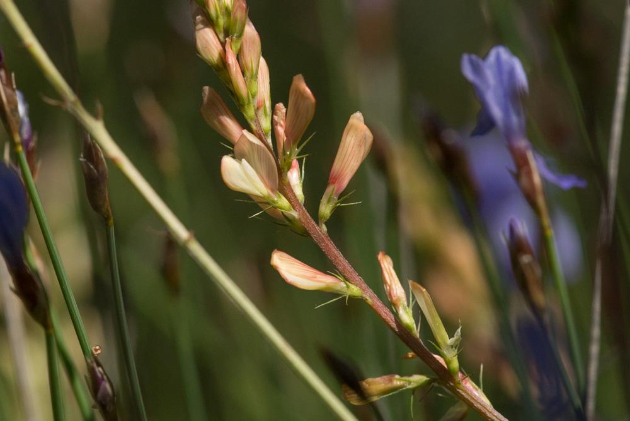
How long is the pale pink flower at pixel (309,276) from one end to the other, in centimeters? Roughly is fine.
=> around 1 cm
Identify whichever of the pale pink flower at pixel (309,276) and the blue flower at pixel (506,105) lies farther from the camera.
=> the blue flower
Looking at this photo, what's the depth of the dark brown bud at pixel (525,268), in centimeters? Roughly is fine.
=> around 14 cm
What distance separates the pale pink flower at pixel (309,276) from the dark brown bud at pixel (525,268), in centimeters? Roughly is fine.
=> around 4 cm
